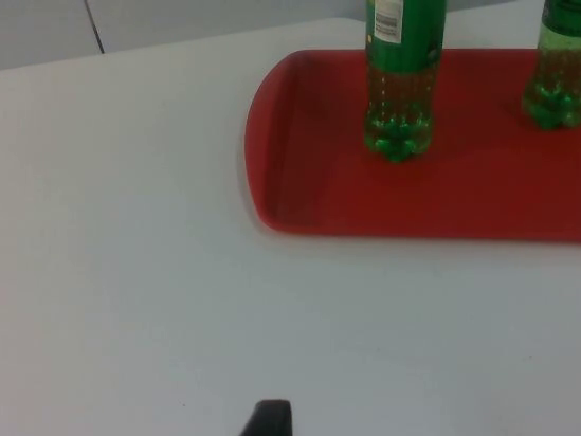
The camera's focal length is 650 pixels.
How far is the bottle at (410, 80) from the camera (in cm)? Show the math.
Actual size ≈ 5.3 cm
Edge pixels: (368, 80), (434, 81)
Apparent size = √((434 - 368)² + (81 - 80)²) = 66 px
Distance = focal length · actual size / apparent size = 650 · 5.3 / 66 = 52.2 cm
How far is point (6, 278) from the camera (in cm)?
51.5
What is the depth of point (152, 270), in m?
0.51
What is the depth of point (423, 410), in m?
0.43
